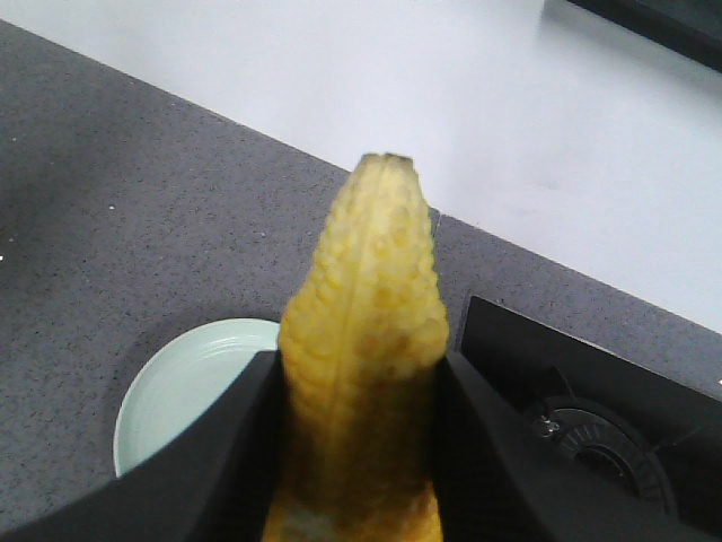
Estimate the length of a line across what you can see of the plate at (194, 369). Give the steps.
Actual size: about 14.3 cm
Opposite edges: (113, 441), (251, 319)
Size in pixels = sqrt((251 - 113)^2 + (441 - 319)^2) = 184 px
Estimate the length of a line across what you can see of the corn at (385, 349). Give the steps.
Actual size: about 3.2 cm
Opposite edges: (280, 346), (444, 352)
Size in pixels = sqrt((444 - 280)^2 + (352 - 346)^2) = 164 px
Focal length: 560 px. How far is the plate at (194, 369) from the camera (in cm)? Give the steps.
Distance from the camera = focal length * actual size / size in pixels = 560 * 14.3 / 184 = 43.5 cm
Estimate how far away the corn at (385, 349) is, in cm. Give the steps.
Distance from the camera = focal length * actual size / size in pixels = 560 * 3.2 / 164 = 10.9 cm
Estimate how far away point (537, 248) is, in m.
0.674
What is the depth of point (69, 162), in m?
0.573
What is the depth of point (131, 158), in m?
0.596
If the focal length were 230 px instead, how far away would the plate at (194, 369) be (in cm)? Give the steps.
Distance from the camera = focal length * actual size / size in pixels = 230 * 14.3 / 184 = 17.9 cm
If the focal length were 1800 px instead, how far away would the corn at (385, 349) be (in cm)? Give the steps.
Distance from the camera = focal length * actual size / size in pixels = 1800 * 3.2 / 164 = 35.1 cm
